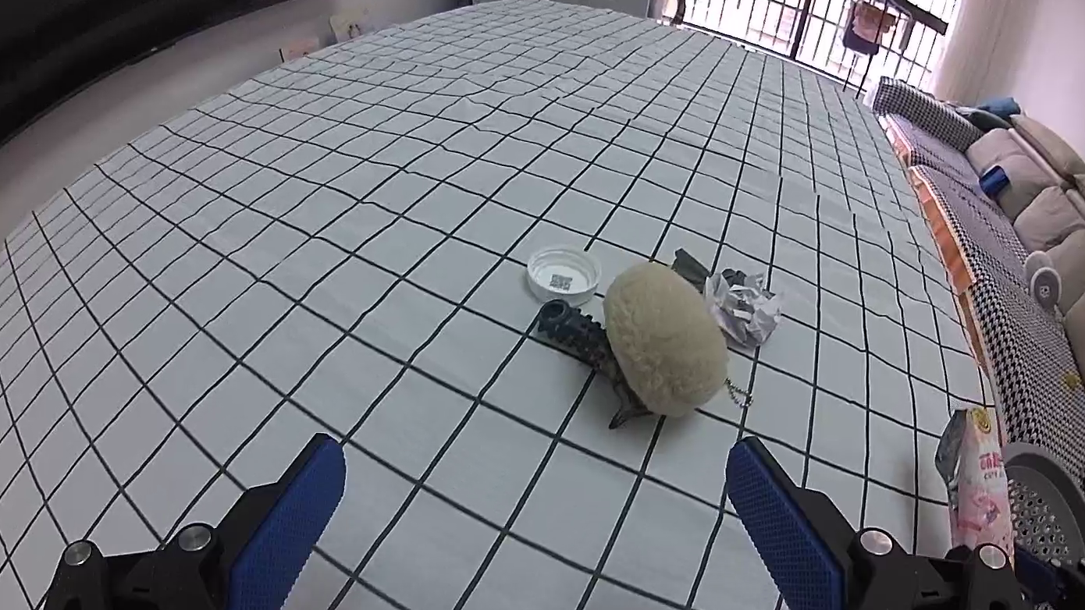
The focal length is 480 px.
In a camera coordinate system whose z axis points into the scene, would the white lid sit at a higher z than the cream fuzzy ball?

yes

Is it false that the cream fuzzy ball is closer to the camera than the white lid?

no

